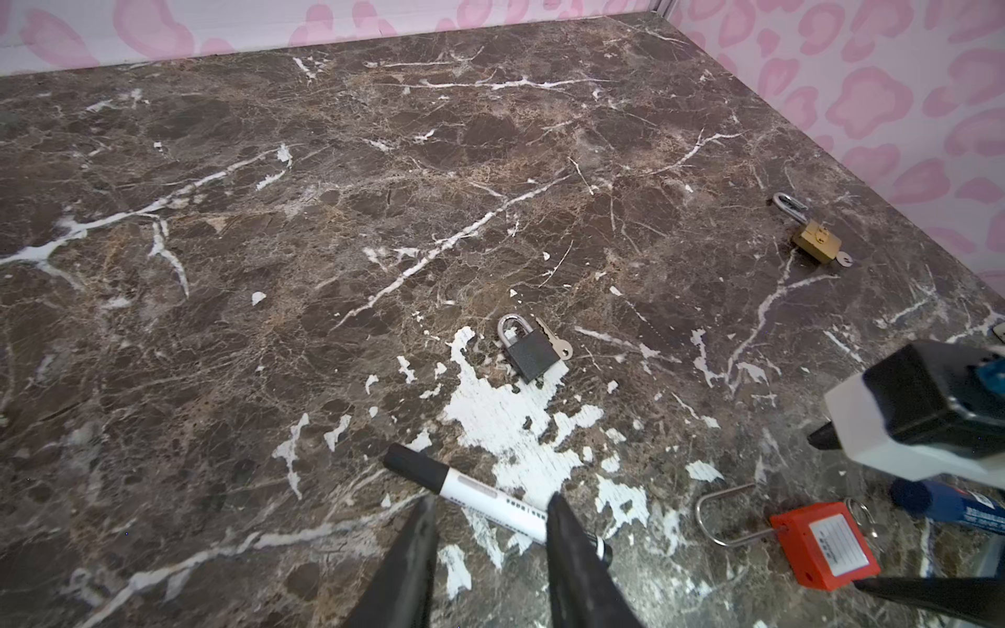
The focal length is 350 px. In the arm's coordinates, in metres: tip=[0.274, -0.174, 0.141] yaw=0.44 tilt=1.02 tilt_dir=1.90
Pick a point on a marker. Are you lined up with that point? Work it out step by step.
Marker: pixel (462, 484)
Going straight down, the gripper lands at: (444, 531)
Offset right in the picture ≈ 0.008 m
Offset up in the picture ≈ 0.022 m
Picture right, in the arm's axes = (cos(yaw), sin(yaw)) = (cos(0.44), sin(0.44)) = (0.905, 0.426)
Picture up, in the arm's axes = (-sin(yaw), cos(yaw)) = (-0.426, 0.905)
Move = offset right · picture right + offset up · picture up = 0.008 · (0.905, 0.426) + 0.022 · (-0.426, 0.905) = (-0.002, 0.023) m
Target = tip + move = (0.274, -0.174) + (-0.002, 0.023) = (0.272, -0.151) m
Length of the move = √((-0.002)² + 0.023²) = 0.023 m
Lined up (within 0.02 m)? 0.023 ≥ 0.02, so no
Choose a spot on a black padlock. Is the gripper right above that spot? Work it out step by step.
Black padlock: pixel (530, 351)
Going straight down, the gripper lands at: (444, 531)
Offset right in the picture ≈ 0.057 m
Offset up in the picture ≈ 0.106 m
Picture right, in the arm's axes = (cos(yaw), sin(yaw)) = (cos(0.44), sin(0.44)) = (0.905, 0.426)
Picture up, in the arm's axes = (-sin(yaw), cos(yaw)) = (-0.426, 0.905)
Move = offset right · picture right + offset up · picture up = 0.057 · (0.905, 0.426) + 0.106 · (-0.426, 0.905) = (0.006, 0.120) m
Target = tip + move = (0.274, -0.174) + (0.006, 0.120) = (0.280, -0.054) m
Length of the move = √(0.006² + 0.120²) = 0.120 m
Lined up (within 0.02 m)? 0.120 ≥ 0.02, so no
